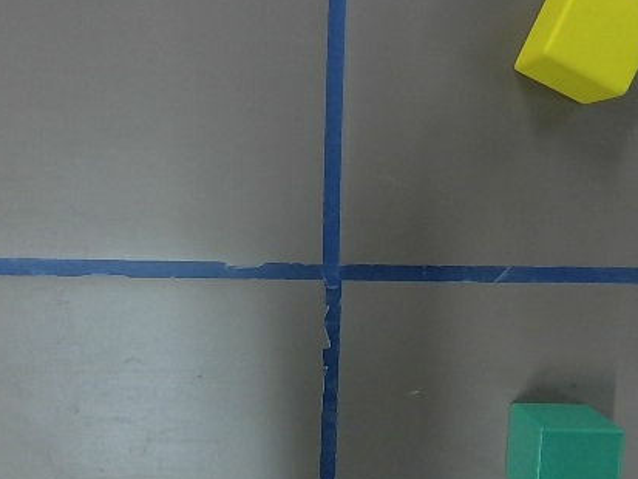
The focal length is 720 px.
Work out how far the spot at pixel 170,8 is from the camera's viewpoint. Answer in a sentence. It's roughly 41.0 centimetres from the lens.
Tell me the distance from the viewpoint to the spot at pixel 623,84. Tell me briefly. Around 38.0 centimetres.
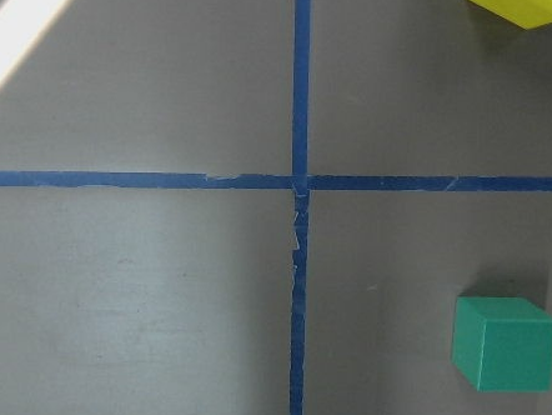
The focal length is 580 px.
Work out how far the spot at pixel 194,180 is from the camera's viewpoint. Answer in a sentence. It's roughly 38.9 centimetres from the lens.
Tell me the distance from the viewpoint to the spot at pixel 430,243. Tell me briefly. Around 40.3 centimetres.
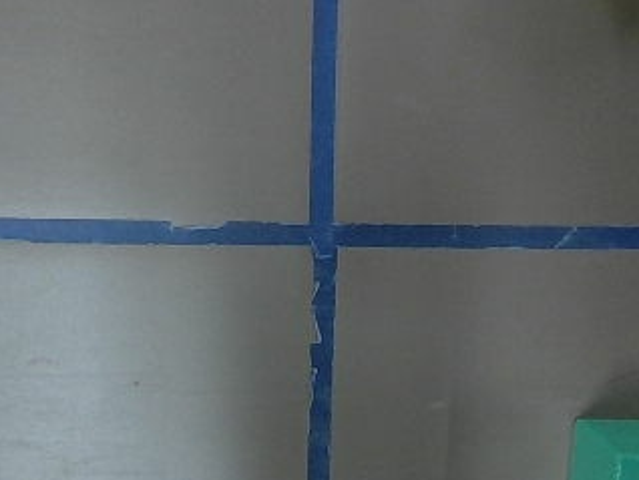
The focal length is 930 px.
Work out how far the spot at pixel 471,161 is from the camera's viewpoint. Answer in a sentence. It's roughly 39.5 centimetres from the lens.
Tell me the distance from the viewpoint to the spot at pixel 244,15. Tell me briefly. Around 38.0 centimetres.
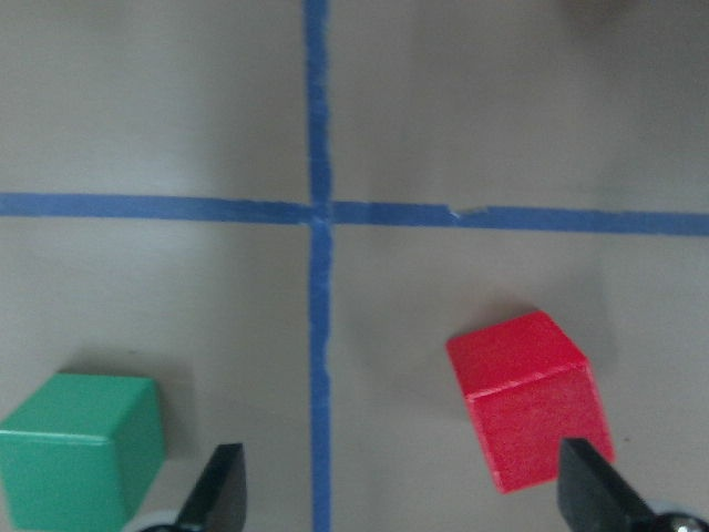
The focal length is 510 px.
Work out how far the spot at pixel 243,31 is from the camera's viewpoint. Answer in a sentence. It's roughly 19.9 centimetres from the lens.
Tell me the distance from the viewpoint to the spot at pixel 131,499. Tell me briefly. Around 21.7 centimetres.
